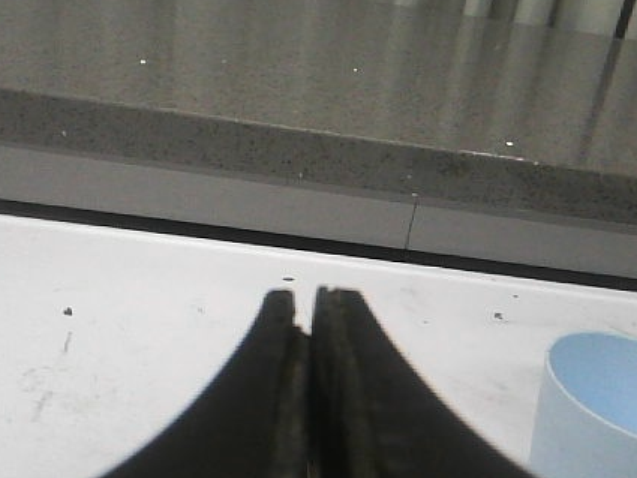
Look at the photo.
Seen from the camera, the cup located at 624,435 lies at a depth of 12 inches.
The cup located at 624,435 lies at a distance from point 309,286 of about 10 inches.
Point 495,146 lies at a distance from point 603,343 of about 9 inches.
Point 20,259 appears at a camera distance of 19 inches.
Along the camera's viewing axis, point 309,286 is 20 inches out.
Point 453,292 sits 21 inches from the camera.
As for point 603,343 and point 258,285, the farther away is point 258,285.
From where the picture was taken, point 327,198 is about 21 inches away.
